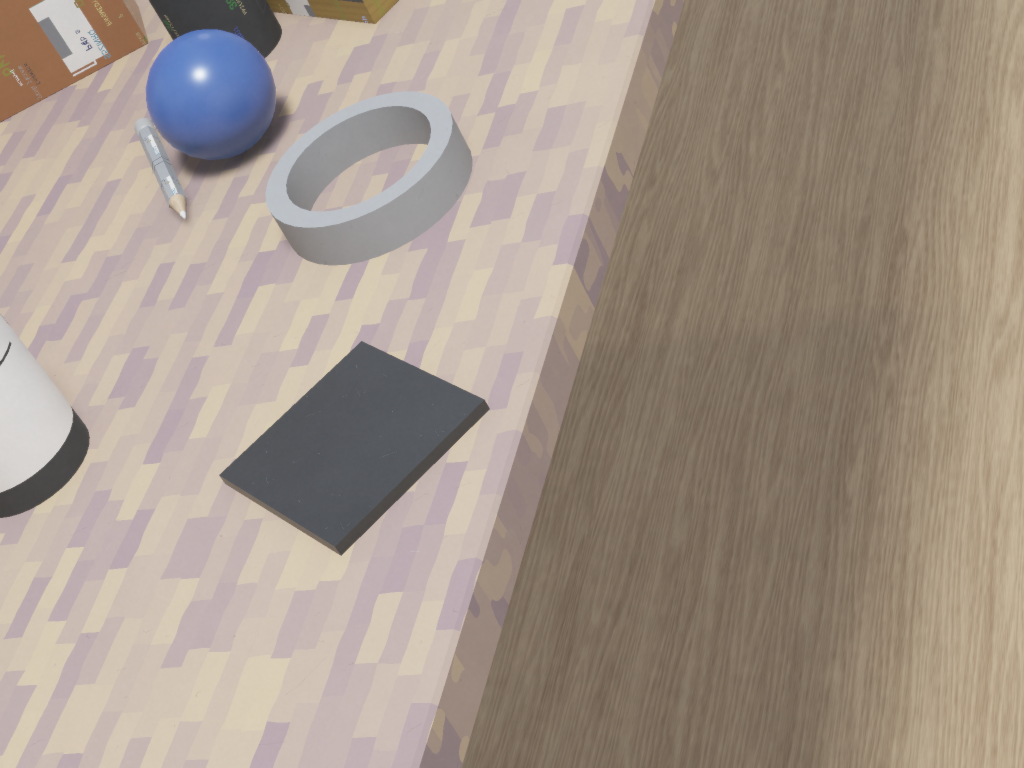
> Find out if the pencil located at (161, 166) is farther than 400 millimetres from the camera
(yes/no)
Yes
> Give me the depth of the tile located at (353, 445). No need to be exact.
807 millimetres
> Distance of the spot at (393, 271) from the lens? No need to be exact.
895 millimetres
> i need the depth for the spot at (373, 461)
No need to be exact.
795 millimetres
